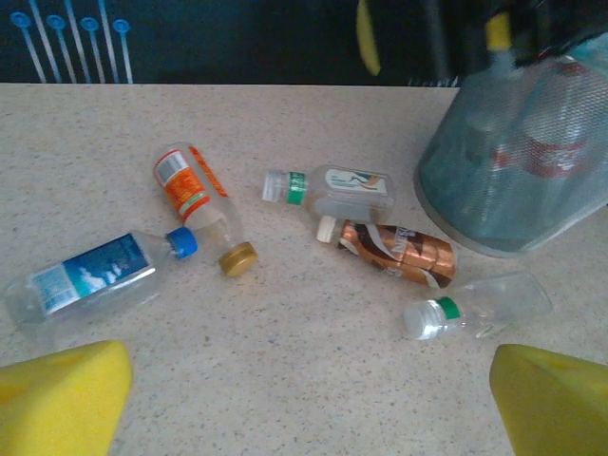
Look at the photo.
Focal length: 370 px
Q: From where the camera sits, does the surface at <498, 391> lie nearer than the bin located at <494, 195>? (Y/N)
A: Y
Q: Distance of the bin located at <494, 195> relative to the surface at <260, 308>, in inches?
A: Straight line: 11.9 inches.
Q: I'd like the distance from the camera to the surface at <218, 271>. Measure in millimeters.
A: 409 millimeters, roughly.
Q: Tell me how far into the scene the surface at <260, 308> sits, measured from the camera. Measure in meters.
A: Approximately 0.396 meters.
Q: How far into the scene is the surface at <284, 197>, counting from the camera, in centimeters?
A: I'd say 44.7 centimeters.
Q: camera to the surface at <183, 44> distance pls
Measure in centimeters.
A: 52.5 centimeters.
